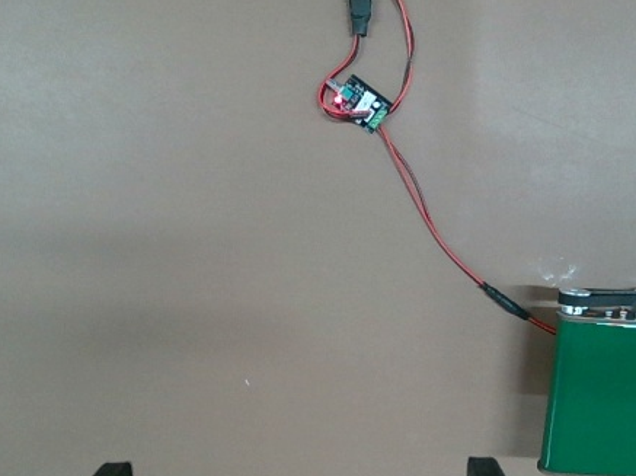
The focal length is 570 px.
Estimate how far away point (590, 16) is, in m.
0.535
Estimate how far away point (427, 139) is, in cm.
55.5
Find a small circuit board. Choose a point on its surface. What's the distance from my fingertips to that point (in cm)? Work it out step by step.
Where the fingertips would meet: pixel (303, 472), depth ~ 16.4 cm
Small circuit board: pixel (358, 99), depth ~ 53.9 cm
Forward = object depth - fingertip depth = 53.9 - 16.4 = 37.5 cm
Right of the fingertips ~ 2.9 cm
Down from the fingertips ~ -21.5 cm
Straight-line distance = sqrt(forward**2 + right**2 + down**2) = sqrt(37.5**2 + 2.9**2 + (-21.5)**2) = 43.3 cm
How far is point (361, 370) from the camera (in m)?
0.595
